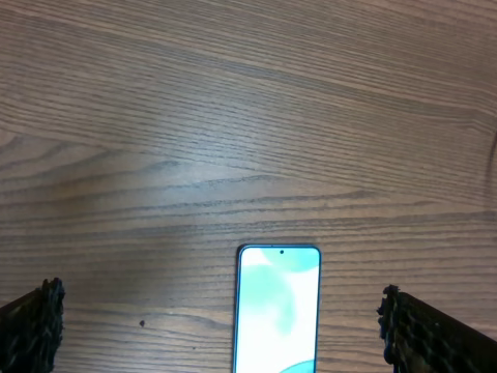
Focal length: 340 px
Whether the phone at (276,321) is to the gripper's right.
yes
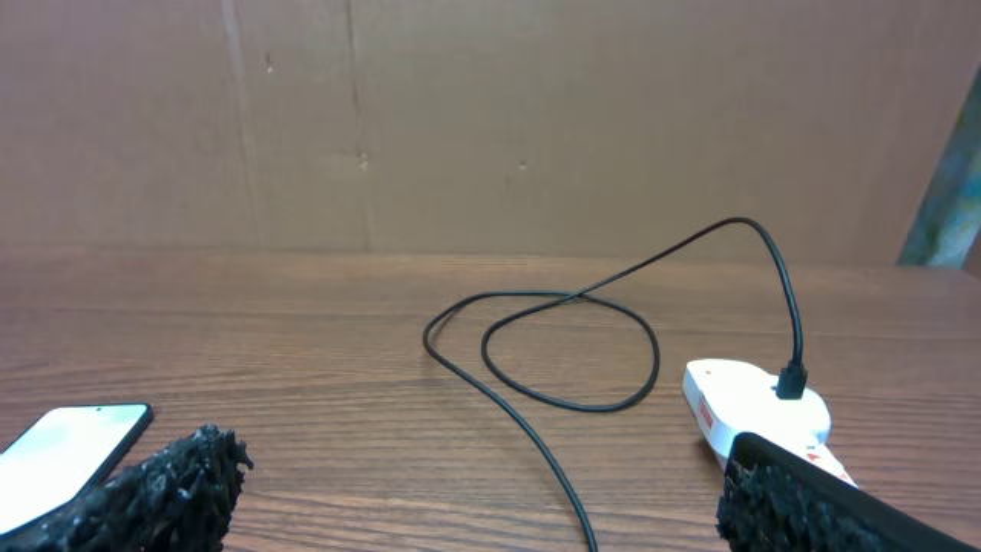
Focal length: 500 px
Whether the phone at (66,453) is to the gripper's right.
no
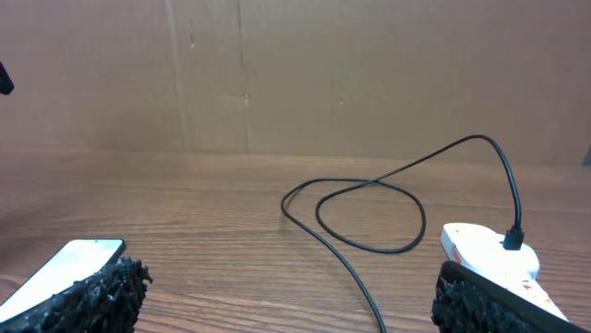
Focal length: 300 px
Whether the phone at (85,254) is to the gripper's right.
no
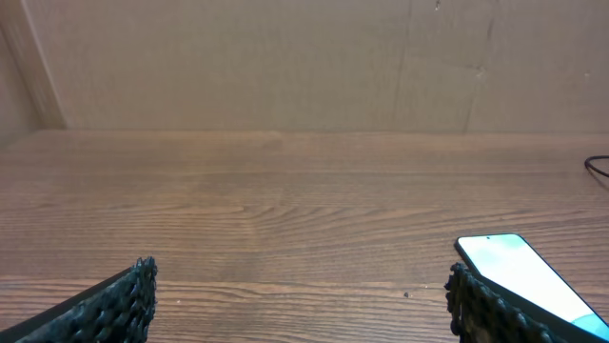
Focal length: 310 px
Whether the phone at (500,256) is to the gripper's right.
yes
